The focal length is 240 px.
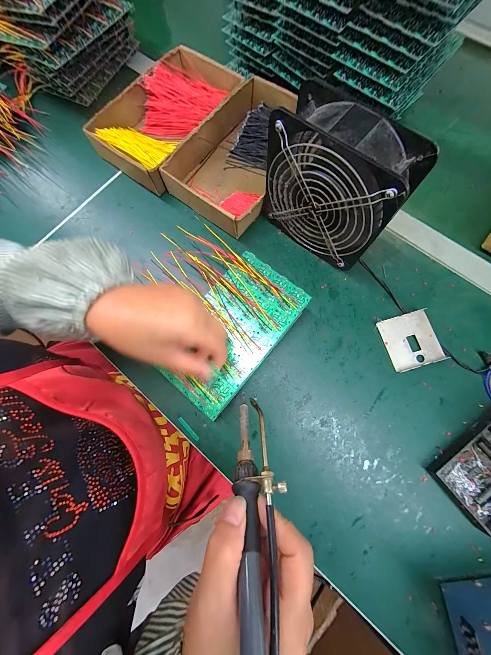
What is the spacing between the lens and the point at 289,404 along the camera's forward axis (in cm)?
30.1

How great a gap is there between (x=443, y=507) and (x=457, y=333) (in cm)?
20.8

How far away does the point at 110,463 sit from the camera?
22.0cm

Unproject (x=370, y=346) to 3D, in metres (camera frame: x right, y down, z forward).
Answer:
(0.166, 0.025, 0.314)

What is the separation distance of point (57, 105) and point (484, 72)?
801mm

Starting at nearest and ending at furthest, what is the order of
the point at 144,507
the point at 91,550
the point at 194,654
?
the point at 194,654
the point at 91,550
the point at 144,507

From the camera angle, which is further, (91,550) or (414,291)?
(414,291)

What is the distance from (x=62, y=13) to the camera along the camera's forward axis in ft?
1.131

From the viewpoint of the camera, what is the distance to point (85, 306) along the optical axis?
187 mm

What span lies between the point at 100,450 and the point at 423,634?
38.1cm

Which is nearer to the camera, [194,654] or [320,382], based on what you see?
[194,654]

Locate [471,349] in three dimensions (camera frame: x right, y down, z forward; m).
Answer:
(0.295, 0.029, 0.309)

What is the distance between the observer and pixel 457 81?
443 mm

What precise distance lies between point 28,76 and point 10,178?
0.651 ft

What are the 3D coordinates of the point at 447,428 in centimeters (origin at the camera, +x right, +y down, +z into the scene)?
(24.6, 12.2, 28.8)

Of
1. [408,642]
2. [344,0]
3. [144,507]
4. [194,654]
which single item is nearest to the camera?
[194,654]

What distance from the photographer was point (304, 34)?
0.340 metres

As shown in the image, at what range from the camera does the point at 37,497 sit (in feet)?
0.565

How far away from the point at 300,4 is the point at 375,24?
105 mm

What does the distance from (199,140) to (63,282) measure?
0.318 meters

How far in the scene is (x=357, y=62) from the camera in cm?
32.7

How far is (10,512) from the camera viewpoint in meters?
0.158

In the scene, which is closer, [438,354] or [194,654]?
[194,654]
